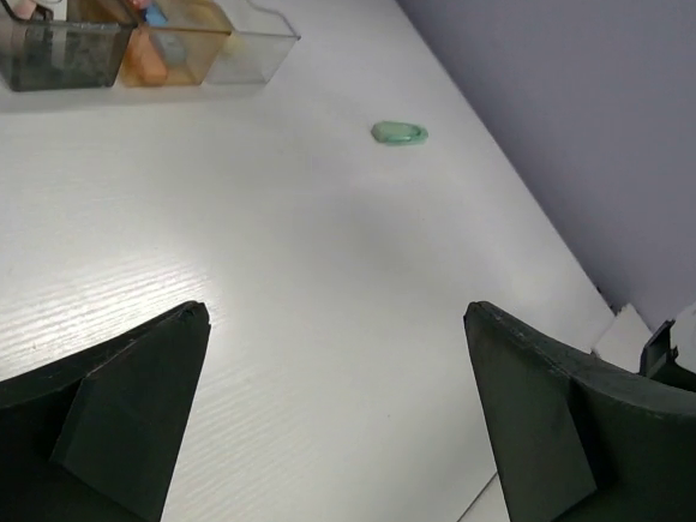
**How far is the mint marker located at 397,132 from me, looking through this camera in m?**
Its depth is about 0.567 meters.

**Need to know if pixel 396,172 is further from the camera than pixel 137,263.**
yes

**For this image, is the camera closer to pixel 155,312 or not, when compared with pixel 360,418?**
yes

**What distance is pixel 423,466 from the camera at in m?**
0.359 meters, roughly.

**How far is pixel 234,223 from me, looking through this camera in m?**
Looks like 0.373 meters.

**Is pixel 54,408 less than 0.058 meters from the camera?**
no

